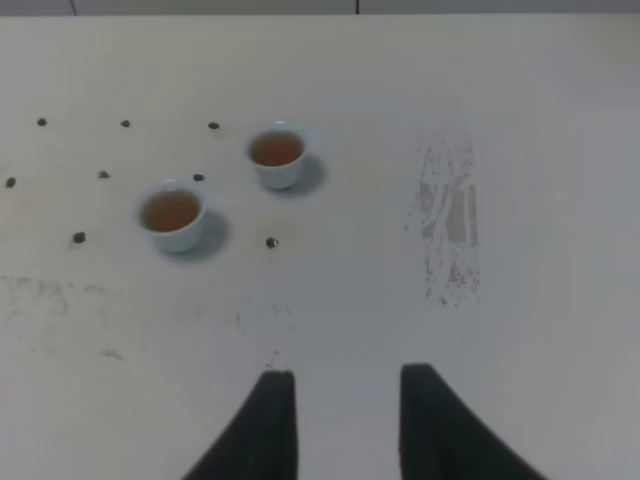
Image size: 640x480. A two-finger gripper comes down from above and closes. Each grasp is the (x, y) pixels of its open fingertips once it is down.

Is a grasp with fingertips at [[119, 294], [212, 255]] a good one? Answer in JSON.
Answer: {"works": false, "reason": "slips"}

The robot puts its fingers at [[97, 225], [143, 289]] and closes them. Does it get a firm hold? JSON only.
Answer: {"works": false, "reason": "misses"}

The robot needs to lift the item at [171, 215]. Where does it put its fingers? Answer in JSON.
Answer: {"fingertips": [[128, 247], [226, 215]]}

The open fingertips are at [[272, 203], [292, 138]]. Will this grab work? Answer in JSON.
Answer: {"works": true}

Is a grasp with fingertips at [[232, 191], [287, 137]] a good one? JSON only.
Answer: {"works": true}

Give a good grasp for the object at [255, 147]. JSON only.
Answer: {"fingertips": [[234, 175], [324, 163]]}

